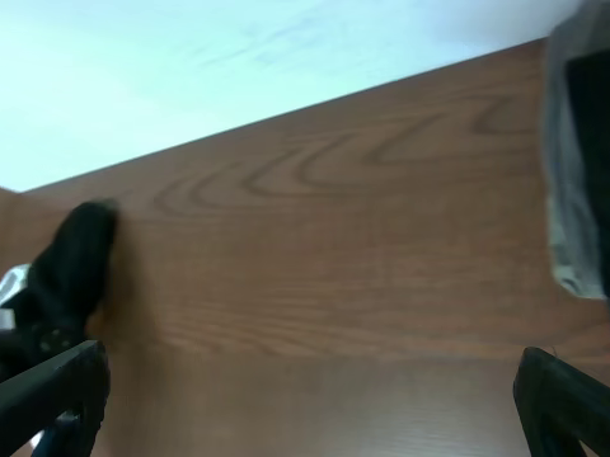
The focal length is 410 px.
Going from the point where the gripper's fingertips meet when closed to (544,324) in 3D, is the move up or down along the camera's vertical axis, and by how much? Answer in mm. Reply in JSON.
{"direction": "down", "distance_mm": 58}

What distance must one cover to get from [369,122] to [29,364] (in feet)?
2.199

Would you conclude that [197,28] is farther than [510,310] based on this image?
Yes

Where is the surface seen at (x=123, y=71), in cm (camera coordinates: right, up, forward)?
(-24.0, 20.8, 54.7)

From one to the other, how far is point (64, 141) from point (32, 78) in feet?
0.635

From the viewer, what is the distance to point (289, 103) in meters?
0.607

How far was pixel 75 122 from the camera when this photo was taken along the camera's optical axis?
67.8 cm

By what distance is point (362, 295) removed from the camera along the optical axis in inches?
19.37

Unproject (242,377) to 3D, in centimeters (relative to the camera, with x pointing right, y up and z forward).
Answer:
(-8.3, -19.8, 54.9)

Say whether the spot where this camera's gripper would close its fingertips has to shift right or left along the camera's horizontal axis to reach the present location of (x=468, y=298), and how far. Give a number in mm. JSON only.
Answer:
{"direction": "right", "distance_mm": 171}

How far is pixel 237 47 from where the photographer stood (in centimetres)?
49.3

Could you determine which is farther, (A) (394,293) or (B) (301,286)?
(B) (301,286)

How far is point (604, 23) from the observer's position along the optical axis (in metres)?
0.352

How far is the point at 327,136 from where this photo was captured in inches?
22.85

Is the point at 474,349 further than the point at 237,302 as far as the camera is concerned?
No

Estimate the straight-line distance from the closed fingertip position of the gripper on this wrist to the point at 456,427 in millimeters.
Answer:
381

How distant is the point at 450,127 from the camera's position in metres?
0.489

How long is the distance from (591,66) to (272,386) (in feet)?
1.583

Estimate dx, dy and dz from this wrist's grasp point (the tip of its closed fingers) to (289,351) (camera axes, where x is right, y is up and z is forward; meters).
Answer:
(-0.021, -0.121, 0.429)

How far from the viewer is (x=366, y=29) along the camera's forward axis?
1.501 ft

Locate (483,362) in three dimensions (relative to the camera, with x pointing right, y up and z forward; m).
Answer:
(0.179, -0.134, 0.408)

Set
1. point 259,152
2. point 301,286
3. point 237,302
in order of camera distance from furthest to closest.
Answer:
point 259,152
point 237,302
point 301,286

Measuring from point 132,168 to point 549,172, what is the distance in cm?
70.4

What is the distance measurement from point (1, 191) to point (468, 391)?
3.603ft

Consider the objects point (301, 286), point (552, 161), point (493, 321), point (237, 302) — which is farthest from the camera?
point (237, 302)

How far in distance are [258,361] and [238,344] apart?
4.1cm

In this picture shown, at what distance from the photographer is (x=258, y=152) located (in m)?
0.640
